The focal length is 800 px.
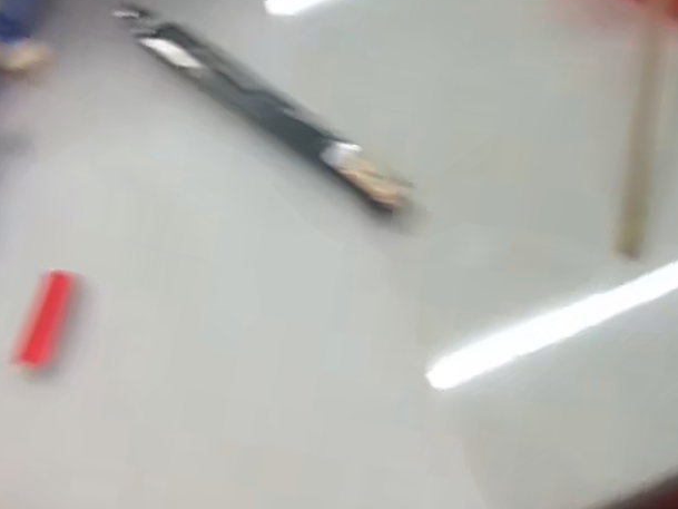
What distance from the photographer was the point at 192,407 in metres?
0.304

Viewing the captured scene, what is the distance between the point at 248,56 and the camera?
0.346 m

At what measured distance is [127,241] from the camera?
1.070 ft

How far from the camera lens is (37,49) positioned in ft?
1.163

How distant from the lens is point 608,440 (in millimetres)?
282

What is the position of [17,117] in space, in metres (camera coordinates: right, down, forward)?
(-0.127, -0.051, 0.346)

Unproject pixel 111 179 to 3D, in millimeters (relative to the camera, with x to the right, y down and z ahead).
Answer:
(-89, -26, 335)

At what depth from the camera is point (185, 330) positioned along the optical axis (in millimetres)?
315

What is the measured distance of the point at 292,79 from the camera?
348mm

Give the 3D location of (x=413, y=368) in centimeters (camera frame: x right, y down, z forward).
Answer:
(2.9, 4.4, 29.9)

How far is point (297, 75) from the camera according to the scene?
0.349 metres

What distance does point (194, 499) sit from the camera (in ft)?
0.949
